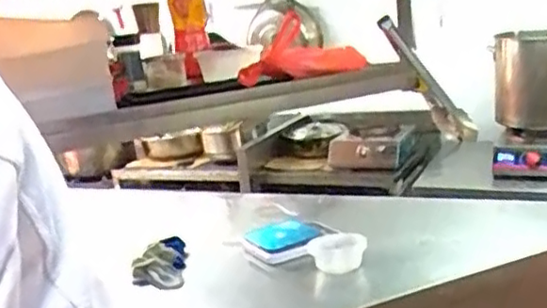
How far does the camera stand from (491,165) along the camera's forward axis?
2607 mm

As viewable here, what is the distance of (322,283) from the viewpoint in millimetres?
1335

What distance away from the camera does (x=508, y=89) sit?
2560mm

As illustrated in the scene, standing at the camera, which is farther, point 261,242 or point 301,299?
point 261,242

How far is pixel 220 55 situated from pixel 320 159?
5.287 feet

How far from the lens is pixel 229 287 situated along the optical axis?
1.488 m

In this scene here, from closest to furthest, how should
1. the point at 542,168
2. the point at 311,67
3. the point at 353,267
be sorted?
the point at 311,67
the point at 353,267
the point at 542,168

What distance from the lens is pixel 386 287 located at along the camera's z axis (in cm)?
126.6

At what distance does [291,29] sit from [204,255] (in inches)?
23.85

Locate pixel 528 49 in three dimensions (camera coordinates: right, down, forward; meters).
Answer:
(0.933, -0.382, 2.387)

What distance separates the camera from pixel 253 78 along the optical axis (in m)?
1.204

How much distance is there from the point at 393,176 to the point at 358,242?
134.5cm

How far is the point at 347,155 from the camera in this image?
276.3cm

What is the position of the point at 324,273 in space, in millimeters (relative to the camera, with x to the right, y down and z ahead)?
(104, 244, 1335)

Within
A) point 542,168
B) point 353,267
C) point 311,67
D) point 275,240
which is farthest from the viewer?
point 542,168

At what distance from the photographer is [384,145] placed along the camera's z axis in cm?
263.4

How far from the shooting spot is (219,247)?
5.032ft

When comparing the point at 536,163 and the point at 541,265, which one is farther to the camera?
the point at 536,163

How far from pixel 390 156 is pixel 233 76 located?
1.497m

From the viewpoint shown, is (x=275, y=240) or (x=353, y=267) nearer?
(x=353, y=267)

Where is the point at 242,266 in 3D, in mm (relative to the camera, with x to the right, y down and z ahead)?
(-70, 252, 1476)

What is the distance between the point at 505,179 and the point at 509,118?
0.267 m

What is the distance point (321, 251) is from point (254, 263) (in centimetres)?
17.6
